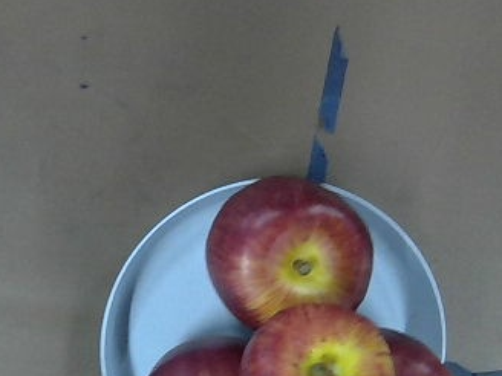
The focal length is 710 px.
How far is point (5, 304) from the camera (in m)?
0.383
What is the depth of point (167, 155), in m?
0.373
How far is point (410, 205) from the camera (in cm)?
38.4
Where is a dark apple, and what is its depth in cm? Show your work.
Position in the image: (288, 243)
Endpoints: (208, 262), (367, 232)
Span in pixels = √((367 − 208)² + (262 − 232)²) = 162 px
True span ≈ 7.4 cm
Depth = focal length × true span ÷ span in pixels = 710 × 7.4 ÷ 162 = 32.4 cm
